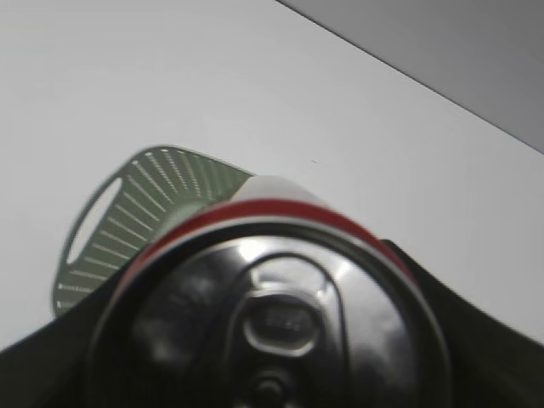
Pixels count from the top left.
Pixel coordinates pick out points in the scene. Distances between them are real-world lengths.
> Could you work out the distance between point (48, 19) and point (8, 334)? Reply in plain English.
Point (48, 19) and point (8, 334) sit about 32.0 cm from each other.
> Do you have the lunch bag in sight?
Nope.
